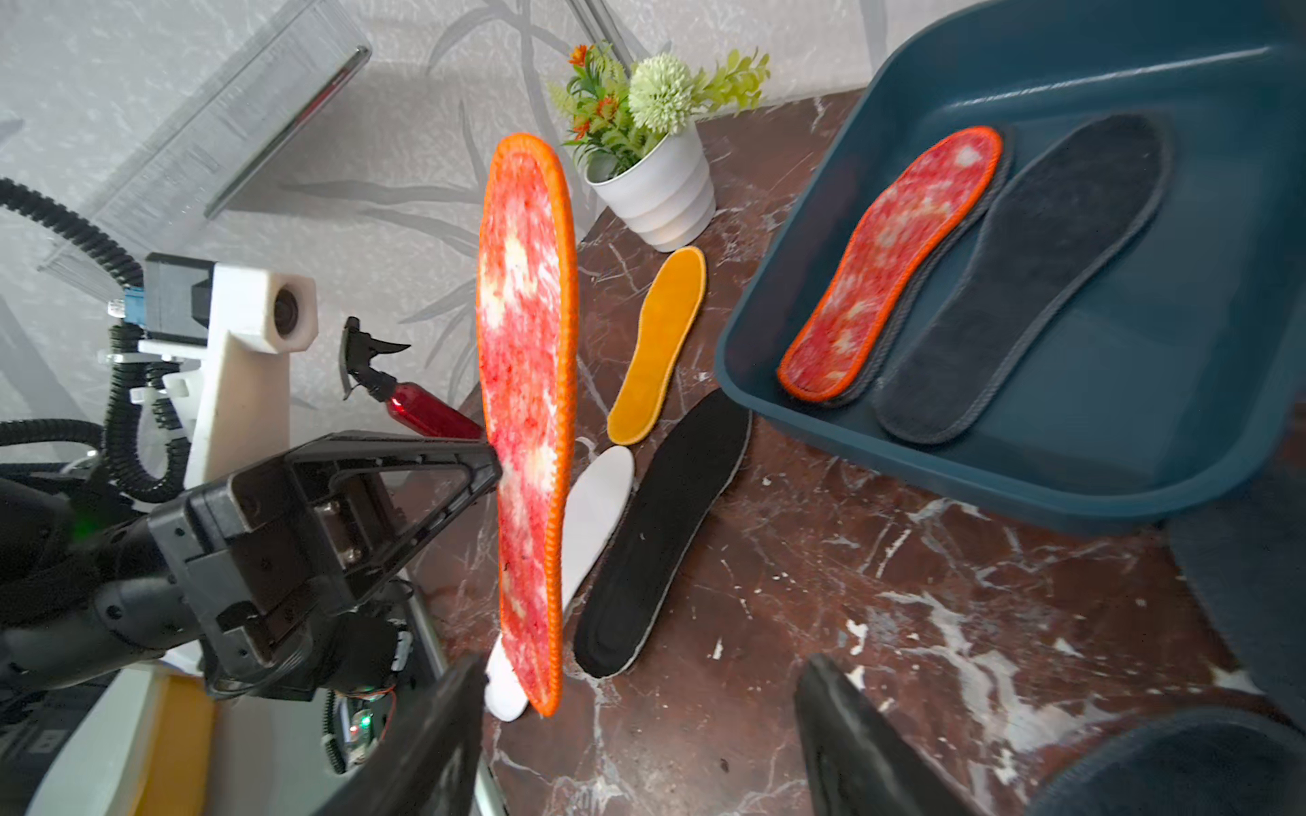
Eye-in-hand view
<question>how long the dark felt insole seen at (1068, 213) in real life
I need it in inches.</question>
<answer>9.9 inches.</answer>
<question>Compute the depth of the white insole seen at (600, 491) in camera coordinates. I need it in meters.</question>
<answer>0.423 meters.</answer>
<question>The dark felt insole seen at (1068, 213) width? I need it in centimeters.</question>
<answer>7.0 centimeters.</answer>
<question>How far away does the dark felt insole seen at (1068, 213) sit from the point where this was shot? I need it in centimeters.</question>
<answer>29.2 centimeters.</answer>
